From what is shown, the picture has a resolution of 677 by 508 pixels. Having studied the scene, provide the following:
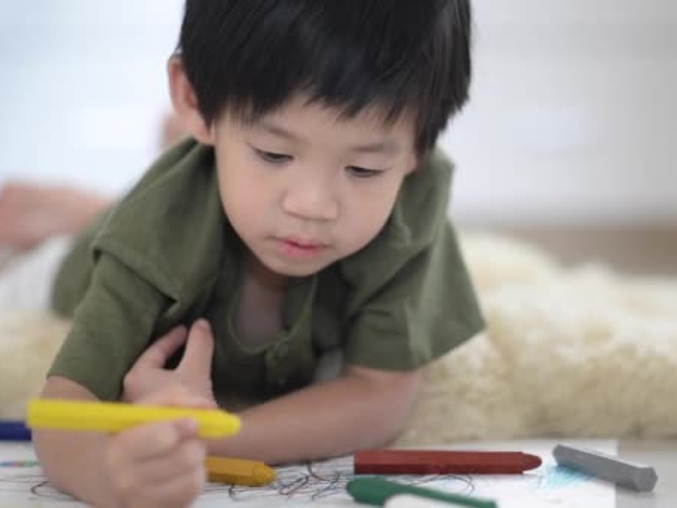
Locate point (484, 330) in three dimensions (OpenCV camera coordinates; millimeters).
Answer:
(139, 73, 963)

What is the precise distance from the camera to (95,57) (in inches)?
100

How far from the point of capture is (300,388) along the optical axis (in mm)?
912

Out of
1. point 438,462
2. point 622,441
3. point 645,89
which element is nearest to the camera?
point 438,462

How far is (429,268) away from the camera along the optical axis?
0.89 metres

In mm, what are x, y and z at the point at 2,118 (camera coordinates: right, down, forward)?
(-844, -341, 2565)

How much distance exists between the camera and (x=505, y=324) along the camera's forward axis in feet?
3.25

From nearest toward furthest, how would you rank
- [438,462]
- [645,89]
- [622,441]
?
[438,462], [622,441], [645,89]

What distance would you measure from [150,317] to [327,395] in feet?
0.52

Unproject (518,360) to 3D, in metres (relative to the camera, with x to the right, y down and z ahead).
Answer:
(0.17, 0.10, 0.94)

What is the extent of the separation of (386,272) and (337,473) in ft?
0.61

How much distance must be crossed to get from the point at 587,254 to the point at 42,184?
1.42 metres

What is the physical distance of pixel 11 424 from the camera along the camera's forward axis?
87cm

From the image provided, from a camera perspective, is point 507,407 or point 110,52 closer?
point 507,407

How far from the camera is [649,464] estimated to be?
765 millimetres

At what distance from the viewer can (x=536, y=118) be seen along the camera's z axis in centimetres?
245

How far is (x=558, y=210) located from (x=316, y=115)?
5.97 ft

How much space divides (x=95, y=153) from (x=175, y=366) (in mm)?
1810

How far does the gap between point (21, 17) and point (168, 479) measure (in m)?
2.19

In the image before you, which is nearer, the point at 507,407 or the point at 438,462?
the point at 438,462

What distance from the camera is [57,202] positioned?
54.0 inches

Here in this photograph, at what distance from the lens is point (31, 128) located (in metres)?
2.57

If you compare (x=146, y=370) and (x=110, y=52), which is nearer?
(x=146, y=370)
